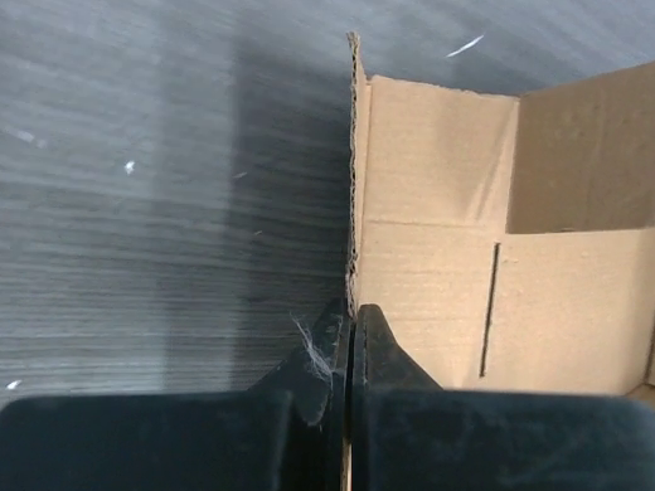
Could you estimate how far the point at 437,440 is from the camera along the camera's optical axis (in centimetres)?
3.2

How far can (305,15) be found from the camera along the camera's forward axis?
0.596 feet

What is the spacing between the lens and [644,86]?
164 millimetres

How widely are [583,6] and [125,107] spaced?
25.6 centimetres

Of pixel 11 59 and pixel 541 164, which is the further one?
pixel 541 164

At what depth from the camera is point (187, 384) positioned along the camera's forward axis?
0.579ft

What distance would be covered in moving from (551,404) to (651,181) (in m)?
0.162

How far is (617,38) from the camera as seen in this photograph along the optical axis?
0.966 feet

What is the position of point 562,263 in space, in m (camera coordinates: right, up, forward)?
(0.128, -0.010, 0.262)

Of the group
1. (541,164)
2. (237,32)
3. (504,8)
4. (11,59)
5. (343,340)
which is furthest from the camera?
(504,8)

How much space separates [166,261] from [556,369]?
230 millimetres

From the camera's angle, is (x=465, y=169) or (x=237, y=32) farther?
(x=465, y=169)

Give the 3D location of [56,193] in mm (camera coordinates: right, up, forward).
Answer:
(-79, 15, 147)

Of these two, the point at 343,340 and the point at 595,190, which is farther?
the point at 595,190

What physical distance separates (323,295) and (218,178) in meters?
0.064

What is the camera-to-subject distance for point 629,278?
32.1 centimetres

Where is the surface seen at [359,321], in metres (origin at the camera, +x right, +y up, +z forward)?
(0.008, -0.019, 0.125)

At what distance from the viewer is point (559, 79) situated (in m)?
0.269

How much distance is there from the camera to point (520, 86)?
251mm

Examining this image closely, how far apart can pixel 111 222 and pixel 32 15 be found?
60mm

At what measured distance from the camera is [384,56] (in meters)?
0.203

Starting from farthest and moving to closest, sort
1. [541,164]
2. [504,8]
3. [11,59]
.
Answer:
[504,8], [541,164], [11,59]

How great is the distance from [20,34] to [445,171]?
5.50 inches
